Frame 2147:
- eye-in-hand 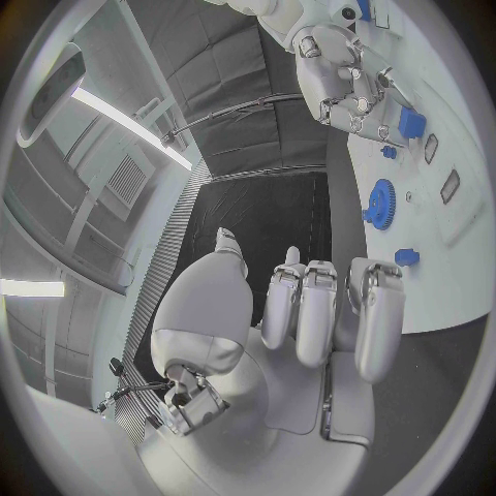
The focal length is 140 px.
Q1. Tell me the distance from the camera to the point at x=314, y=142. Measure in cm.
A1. 91.5 cm

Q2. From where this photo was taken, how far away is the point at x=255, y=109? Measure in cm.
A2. 88.4 cm

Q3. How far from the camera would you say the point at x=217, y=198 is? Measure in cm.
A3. 125.6 cm

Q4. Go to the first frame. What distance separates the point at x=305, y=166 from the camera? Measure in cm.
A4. 106.2 cm

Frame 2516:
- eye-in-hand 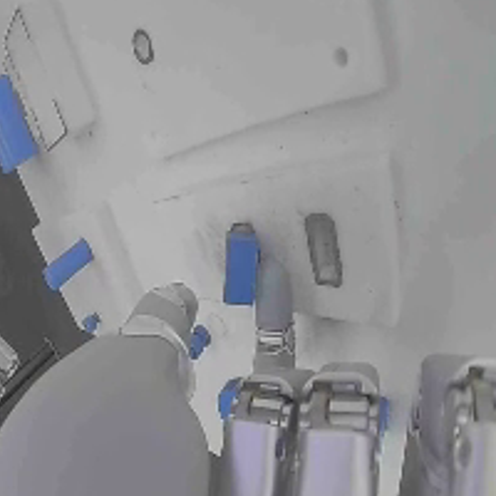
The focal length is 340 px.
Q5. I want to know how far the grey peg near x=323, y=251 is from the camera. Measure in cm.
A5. 12.6 cm

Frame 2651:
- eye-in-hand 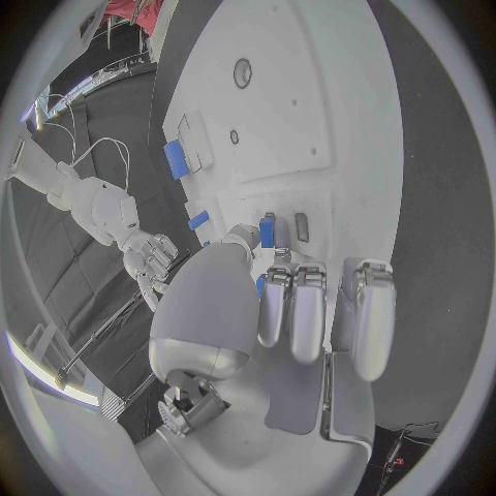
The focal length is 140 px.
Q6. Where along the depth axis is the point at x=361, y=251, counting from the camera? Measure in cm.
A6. 9.6 cm

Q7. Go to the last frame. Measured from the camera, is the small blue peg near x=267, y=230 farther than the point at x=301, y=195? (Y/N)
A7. Y

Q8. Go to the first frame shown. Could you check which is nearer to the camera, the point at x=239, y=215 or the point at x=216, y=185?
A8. the point at x=239, y=215

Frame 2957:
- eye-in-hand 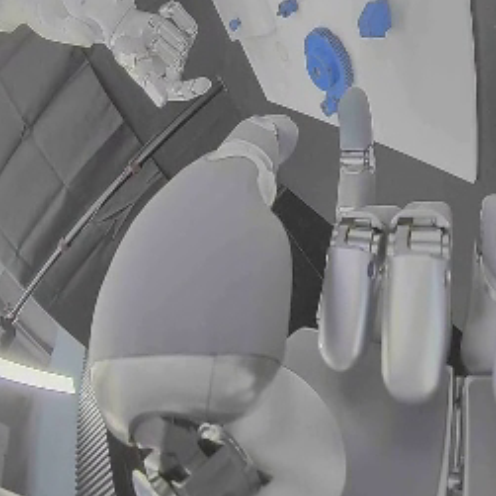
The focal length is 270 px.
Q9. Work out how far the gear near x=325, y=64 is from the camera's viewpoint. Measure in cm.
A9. 21.2 cm

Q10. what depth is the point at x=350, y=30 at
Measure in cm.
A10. 17.7 cm

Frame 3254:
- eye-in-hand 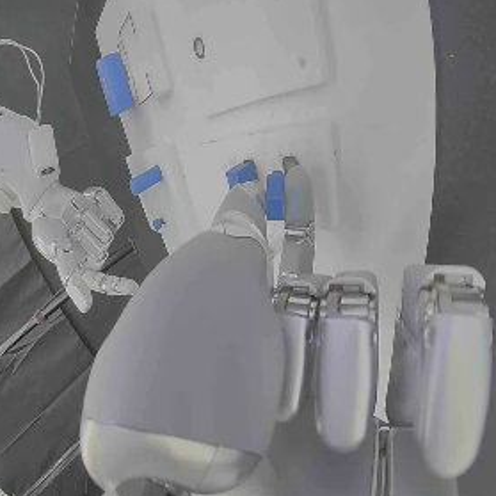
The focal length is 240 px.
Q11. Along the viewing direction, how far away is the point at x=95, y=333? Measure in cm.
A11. 94.8 cm

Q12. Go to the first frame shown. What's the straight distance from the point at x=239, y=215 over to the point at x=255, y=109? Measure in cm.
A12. 69.7 cm

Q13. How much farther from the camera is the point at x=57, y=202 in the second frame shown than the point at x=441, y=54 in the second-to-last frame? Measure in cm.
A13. 14.8 cm

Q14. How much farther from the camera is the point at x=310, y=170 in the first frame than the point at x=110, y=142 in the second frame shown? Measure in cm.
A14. 81.9 cm

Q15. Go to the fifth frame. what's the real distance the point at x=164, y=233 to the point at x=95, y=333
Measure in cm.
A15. 89.6 cm

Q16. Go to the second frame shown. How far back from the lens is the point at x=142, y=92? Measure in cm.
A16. 14.5 cm

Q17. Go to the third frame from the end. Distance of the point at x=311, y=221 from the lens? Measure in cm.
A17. 11.3 cm

